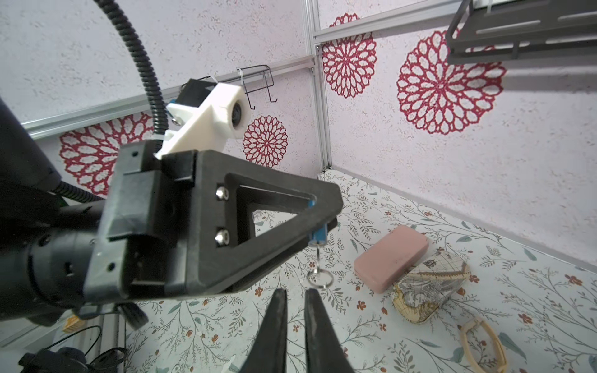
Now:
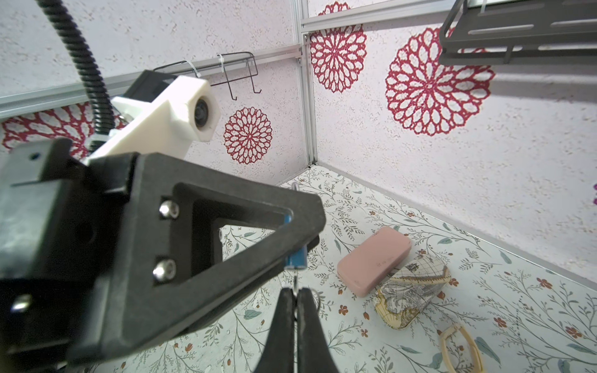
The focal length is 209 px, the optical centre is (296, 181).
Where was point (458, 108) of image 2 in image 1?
[471, 106]
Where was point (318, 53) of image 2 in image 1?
[330, 62]
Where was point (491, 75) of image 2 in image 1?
[502, 71]
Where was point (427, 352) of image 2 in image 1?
[447, 346]
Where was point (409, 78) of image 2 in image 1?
[419, 80]
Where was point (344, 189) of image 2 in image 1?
[359, 191]
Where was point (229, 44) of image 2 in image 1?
[247, 59]
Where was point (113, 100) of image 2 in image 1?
[168, 106]
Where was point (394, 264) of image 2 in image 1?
[411, 261]
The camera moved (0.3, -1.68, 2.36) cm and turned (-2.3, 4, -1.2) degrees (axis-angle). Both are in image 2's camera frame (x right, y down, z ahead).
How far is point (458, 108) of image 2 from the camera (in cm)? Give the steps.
Match in image 1: (471, 106)
Lens distortion: small
Without the rotation = (471, 106) rotated by (2.3, -4, 1.2) degrees = (451, 104)
Parallax in x = 451 - 458 = -7 px, too small to triangulate
Depth by eye ≈ 44.0 cm
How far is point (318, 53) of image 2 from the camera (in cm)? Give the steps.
Match in image 1: (330, 62)
Lens distortion: small, but non-square pixels can throw off triangulation
Depth by eye ≈ 65.5 cm
